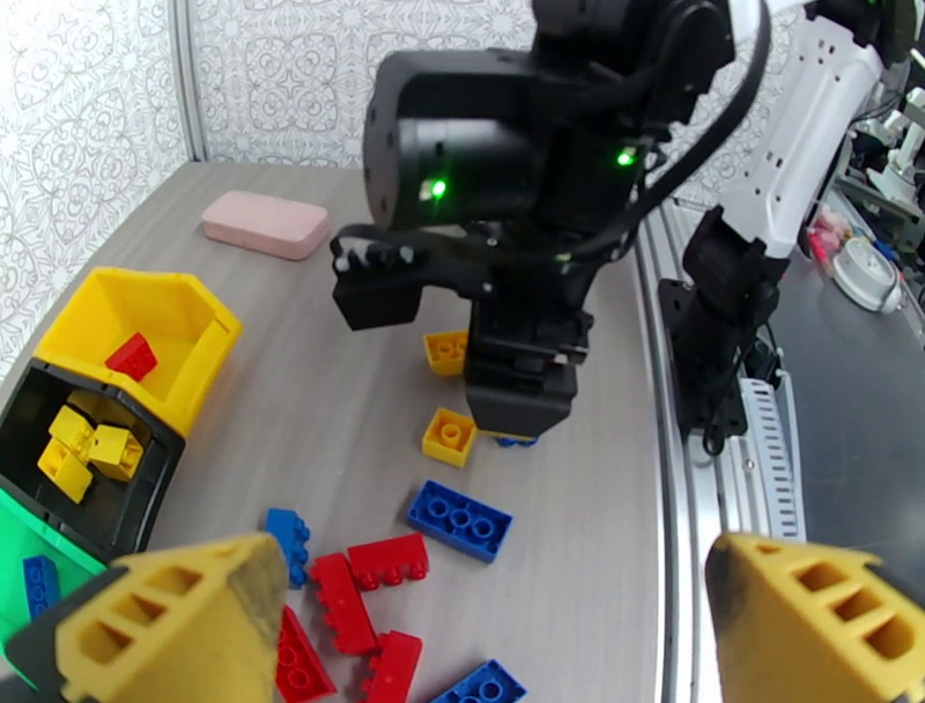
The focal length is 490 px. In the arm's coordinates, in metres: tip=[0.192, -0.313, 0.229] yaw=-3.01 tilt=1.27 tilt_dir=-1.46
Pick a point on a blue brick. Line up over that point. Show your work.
Blue brick: pixel (458, 522)
Where the gripper would land: (461, 667)
Offset right in the picture: about -0.004 m
Offset up in the picture: about 0.101 m
Picture right, in the arm's axes = (cos(yaw), sin(yaw)) = (cos(-3.01), sin(-3.01)) = (-0.991, -0.131)
Picture up, in the arm's axes = (-sin(yaw), cos(yaw)) = (0.131, -0.991)
Move = offset right * picture right + offset up * picture up = -0.004 * (-0.991, -0.131) + 0.101 * (0.131, -0.991) = (0.017, -0.100) m
Target = tip + move = (0.192, -0.313) + (0.017, -0.100) = (0.209, -0.413) m
Distance to move = sqrt(0.017^2 + (-0.100)^2) = 0.101 m
Lined up to begin with (within 0.02 m)? 0.101 >= 0.02, so no
